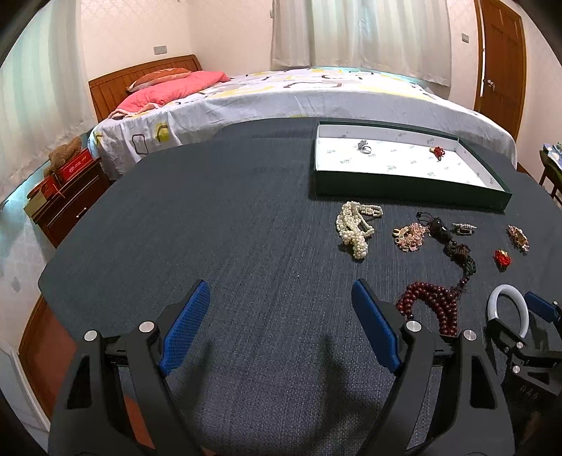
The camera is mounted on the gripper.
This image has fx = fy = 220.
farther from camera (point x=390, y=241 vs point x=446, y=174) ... Point x=446, y=174
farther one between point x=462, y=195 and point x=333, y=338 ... Point x=462, y=195
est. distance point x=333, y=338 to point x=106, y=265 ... 278 mm
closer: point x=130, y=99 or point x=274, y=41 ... Point x=130, y=99
